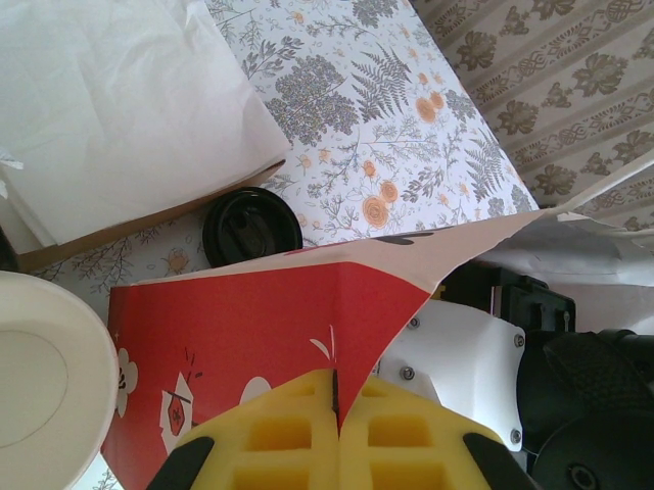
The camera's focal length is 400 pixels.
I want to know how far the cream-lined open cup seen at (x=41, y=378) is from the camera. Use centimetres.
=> 22.6 centimetres
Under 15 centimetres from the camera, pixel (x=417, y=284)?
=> yes
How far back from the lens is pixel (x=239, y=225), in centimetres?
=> 35.5 centimetres
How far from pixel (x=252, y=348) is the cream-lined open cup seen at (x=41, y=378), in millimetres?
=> 179 millimetres
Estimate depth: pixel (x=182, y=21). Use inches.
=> 13.2 inches
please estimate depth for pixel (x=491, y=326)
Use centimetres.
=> 16.8 centimetres
